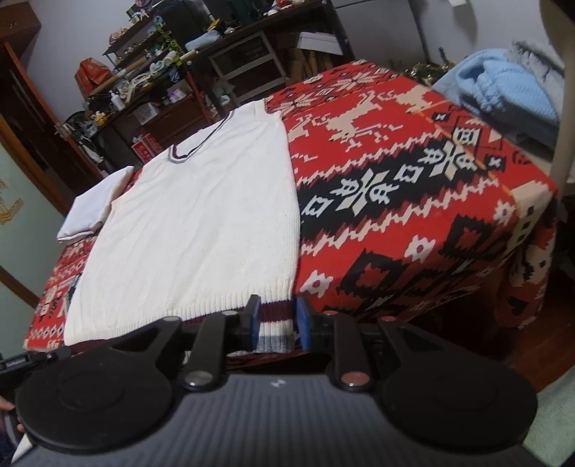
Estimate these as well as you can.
1. what is distance of the folded white cloth at (93,208) to the camera
about 560 millimeters
2. What depth does the camera see the cream knitted vest at (201,230) at?
about 298 millimeters
3. what is distance of the red patterned blanket at (413,200) to the camera
about 198 millimeters
4. Camera-to-point at (268,216) range?
about 260 millimeters
5. Could you estimate how far the point at (146,303) is from the camera?
about 261 millimeters
